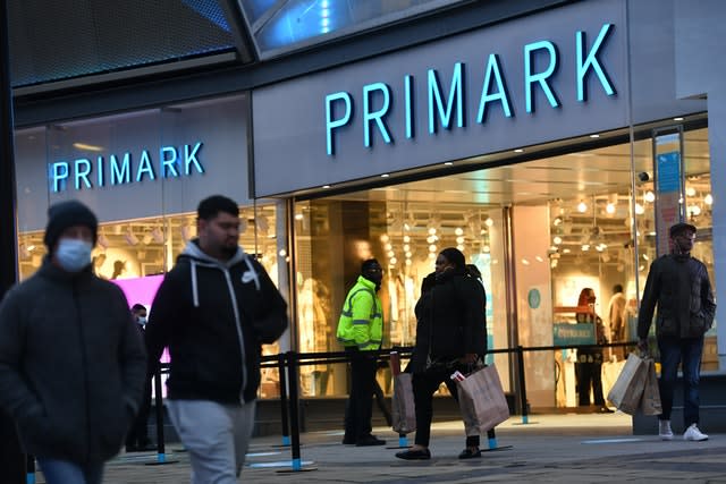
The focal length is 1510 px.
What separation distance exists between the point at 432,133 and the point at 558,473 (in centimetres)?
937

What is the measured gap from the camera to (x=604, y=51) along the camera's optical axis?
16.8m

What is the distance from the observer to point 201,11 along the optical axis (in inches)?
858

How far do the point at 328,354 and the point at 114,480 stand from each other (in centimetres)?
339

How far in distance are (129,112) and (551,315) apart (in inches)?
284

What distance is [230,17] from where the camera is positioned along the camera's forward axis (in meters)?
21.3

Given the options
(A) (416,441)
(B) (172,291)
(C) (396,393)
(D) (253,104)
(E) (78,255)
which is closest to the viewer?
(E) (78,255)

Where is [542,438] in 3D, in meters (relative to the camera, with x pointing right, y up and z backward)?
(1.86, -2.03, -15.66)

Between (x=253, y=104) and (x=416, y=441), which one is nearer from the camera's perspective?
(x=416, y=441)

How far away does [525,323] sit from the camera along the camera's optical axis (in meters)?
22.9

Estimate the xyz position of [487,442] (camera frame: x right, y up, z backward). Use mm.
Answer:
(1240, -2004, -15109)

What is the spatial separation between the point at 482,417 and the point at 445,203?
10327 mm

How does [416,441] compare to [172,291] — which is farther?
[416,441]

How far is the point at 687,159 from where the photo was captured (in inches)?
598

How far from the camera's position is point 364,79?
20172 mm

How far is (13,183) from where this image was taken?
861 cm

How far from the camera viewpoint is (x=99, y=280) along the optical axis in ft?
19.5

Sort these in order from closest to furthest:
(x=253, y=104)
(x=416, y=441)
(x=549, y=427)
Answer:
(x=416, y=441) → (x=549, y=427) → (x=253, y=104)

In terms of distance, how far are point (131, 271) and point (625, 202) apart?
7842mm

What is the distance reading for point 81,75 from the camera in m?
23.5

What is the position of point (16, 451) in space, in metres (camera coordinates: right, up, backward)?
(-1.84, -1.12, -8.05)
